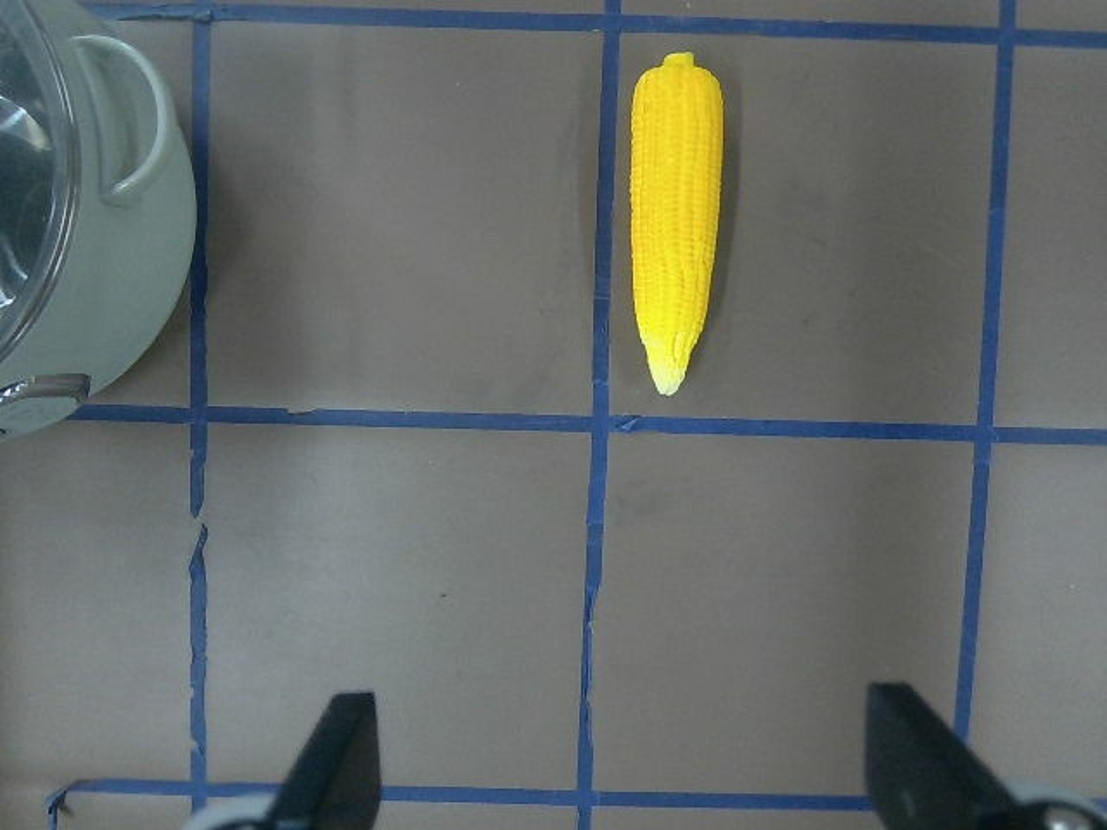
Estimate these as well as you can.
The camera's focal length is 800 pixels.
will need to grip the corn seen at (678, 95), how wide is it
approx. 4.7 cm

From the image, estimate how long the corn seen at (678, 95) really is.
approx. 18.9 cm

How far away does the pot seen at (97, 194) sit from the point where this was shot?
approx. 35.6 cm

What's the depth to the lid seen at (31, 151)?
approx. 43.9 cm

